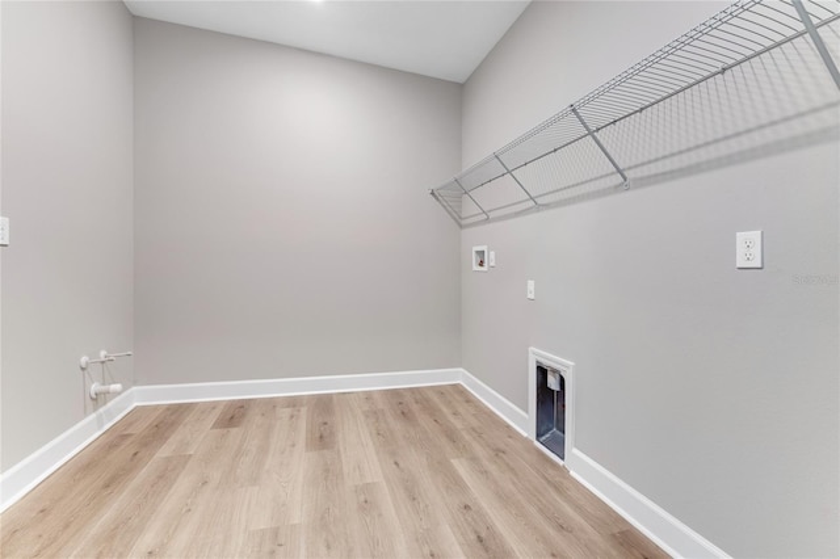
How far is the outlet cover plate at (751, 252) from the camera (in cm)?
107.5
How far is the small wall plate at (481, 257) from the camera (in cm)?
290.2
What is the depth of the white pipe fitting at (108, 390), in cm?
210.9
